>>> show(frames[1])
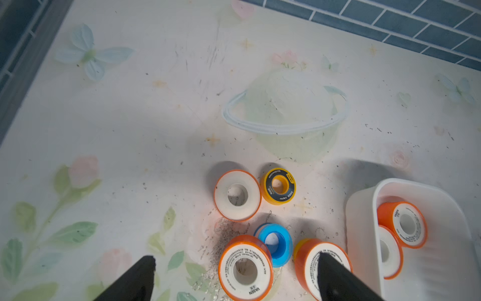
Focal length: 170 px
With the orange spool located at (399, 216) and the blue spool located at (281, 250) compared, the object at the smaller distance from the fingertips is the blue spool.
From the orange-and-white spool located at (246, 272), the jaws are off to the left as seen in the photo.
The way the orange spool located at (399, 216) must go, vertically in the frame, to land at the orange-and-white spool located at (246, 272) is down.
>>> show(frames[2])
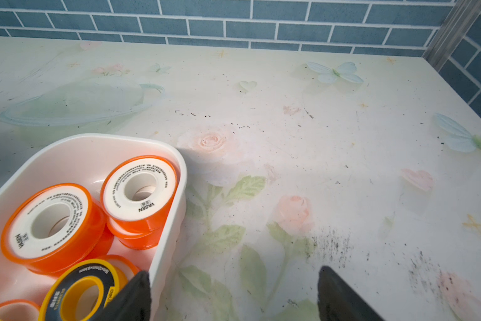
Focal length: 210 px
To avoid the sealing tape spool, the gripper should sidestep right.
